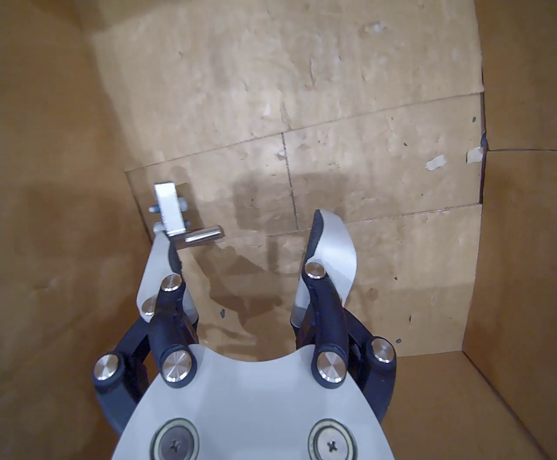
Depth estimate for point 236,432, please. [cm]
approximately 6.3 cm
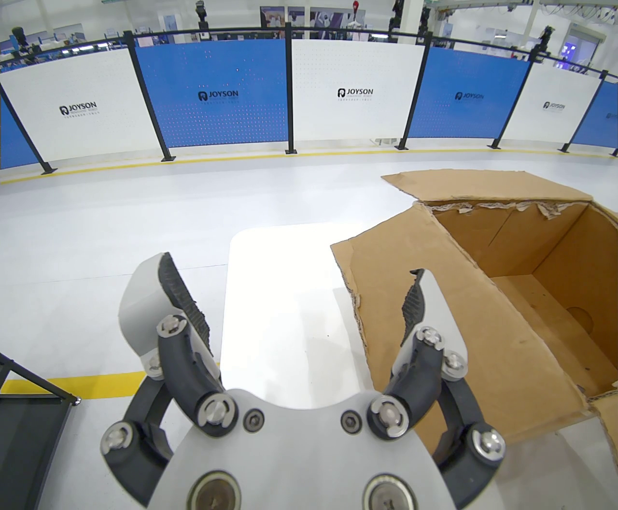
Depth estimate for point 77,148, please. [cm]
approximately 233.6 cm
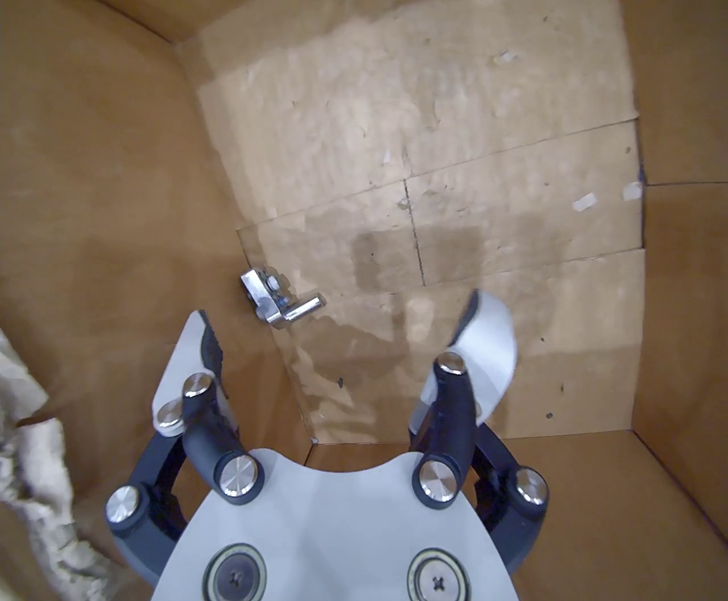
Depth estimate for point 641,282, please. [cm]
approximately 28.6 cm
